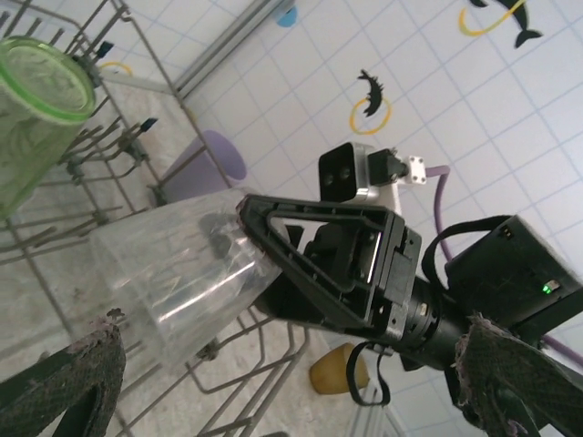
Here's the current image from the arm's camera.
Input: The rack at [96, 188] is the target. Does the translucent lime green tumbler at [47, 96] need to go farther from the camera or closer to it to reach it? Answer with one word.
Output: Farther.
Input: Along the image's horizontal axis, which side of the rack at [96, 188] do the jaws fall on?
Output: Right.
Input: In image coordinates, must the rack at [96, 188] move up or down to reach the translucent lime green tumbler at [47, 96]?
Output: Up.
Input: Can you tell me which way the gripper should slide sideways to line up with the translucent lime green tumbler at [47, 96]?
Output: Left.
